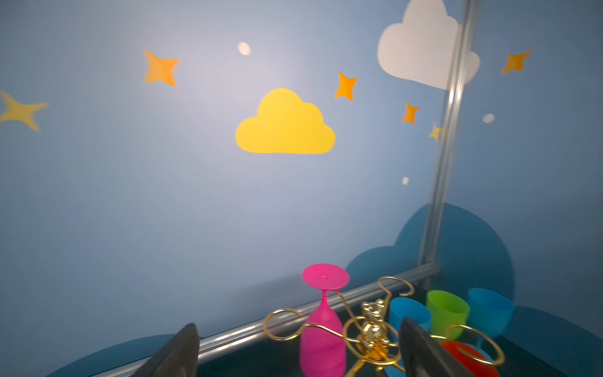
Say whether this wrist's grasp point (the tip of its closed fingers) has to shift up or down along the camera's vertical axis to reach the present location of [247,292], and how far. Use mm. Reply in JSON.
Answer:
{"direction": "down", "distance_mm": 150}

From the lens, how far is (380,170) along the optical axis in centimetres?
65.2

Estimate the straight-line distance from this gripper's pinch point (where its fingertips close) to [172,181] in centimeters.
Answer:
42.0

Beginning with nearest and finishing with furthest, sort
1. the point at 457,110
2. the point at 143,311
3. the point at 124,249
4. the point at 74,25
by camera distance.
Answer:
the point at 74,25 < the point at 124,249 < the point at 143,311 < the point at 457,110

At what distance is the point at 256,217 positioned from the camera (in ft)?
1.680

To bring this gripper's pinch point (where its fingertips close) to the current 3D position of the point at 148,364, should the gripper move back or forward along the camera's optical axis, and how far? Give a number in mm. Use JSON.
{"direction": "back", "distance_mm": 24}

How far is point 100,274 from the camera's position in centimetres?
40.5

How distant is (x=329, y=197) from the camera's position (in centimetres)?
59.3

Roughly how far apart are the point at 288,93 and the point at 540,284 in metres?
0.813

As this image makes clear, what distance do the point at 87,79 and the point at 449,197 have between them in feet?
3.231

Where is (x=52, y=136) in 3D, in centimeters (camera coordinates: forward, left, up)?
(33.5, 38.5, 11.0)

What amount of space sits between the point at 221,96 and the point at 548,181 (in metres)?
0.817

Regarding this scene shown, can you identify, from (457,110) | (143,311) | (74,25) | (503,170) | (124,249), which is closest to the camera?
(74,25)

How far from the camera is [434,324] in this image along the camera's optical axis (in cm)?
50.0

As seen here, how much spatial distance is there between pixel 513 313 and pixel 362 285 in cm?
44.1

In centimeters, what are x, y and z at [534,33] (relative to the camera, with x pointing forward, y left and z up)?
(54.2, -60.1, 42.1)

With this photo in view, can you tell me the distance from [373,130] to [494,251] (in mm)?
518

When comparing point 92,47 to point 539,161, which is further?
point 539,161

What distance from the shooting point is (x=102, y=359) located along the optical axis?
1.450 feet

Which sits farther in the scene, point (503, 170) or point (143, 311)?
point (503, 170)

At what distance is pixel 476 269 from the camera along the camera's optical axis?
0.707 m

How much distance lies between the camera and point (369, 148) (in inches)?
24.09

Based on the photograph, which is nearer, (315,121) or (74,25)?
(74,25)

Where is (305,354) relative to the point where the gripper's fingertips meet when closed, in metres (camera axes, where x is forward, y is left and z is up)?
(0.261, -0.014, -0.175)

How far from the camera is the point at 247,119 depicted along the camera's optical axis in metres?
0.448

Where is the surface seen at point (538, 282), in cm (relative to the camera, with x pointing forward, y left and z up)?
(57.9, -66.2, -18.2)

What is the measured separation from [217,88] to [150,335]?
0.512 metres
